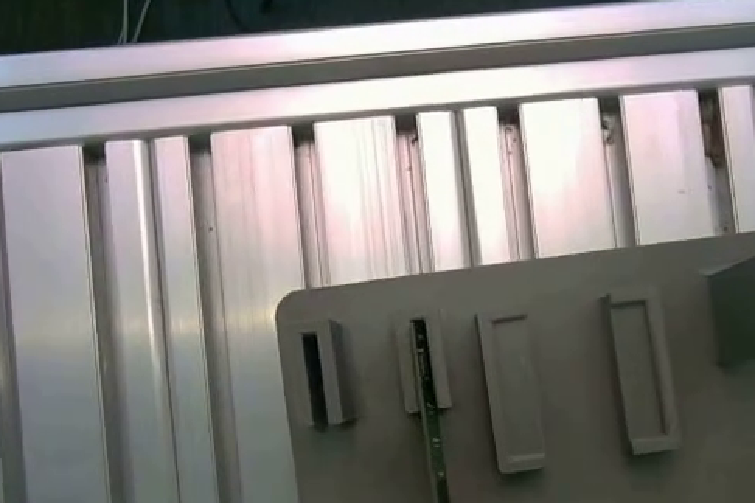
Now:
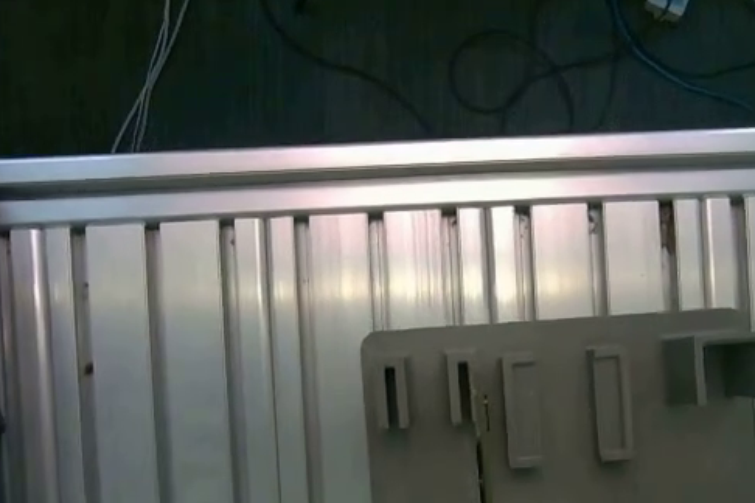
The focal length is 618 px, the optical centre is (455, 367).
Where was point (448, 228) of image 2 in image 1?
[407, 147]
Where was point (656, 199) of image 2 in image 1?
[694, 88]
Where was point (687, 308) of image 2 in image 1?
[745, 230]
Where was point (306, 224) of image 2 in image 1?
[208, 148]
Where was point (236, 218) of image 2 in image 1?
[107, 141]
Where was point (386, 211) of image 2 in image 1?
[316, 123]
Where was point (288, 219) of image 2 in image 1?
[180, 140]
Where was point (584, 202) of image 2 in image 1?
[594, 97]
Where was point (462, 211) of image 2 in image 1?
[423, 119]
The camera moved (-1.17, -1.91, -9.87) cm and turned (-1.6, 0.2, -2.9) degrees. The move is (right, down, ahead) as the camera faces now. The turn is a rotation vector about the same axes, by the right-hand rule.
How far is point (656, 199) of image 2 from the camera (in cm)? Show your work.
Same point in image 1: (694, 88)
Lens distortion: small
Corrected for the turn = (694, 88) rotated by (1.6, -0.2, 2.9) degrees = (709, 80)
Disparity in y = 80 - 199 = -119 px
Pixels from centre = 80 - 367 = -287 px
Depth = (focal length · move down - pixels from centre · move ahead) / disparity = (618 · (-1.91) - (-287) · (-9.87)) / (-119) = (-1180.38 - 2832.69) / (-119) = -4013.07 / (-119) = 33.7 cm
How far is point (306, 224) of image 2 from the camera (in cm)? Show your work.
Same point in image 1: (208, 148)
Lens distortion: small
Corrected for the turn = (208, 148) rotated by (1.6, -0.2, 2.9) degrees = (215, 116)
Disparity in y = 116 - 224 = -108 px
Pixels from centre = 116 - 367 = -251 px
Depth = (focal length · move down - pixels from centre · move ahead) / disparity = (618 · (-1.91) - (-251) · (-9.87)) / (-108) = (-1180.38 - 2477.37) / (-108) = -3657.75 / (-108) = 33.9 cm
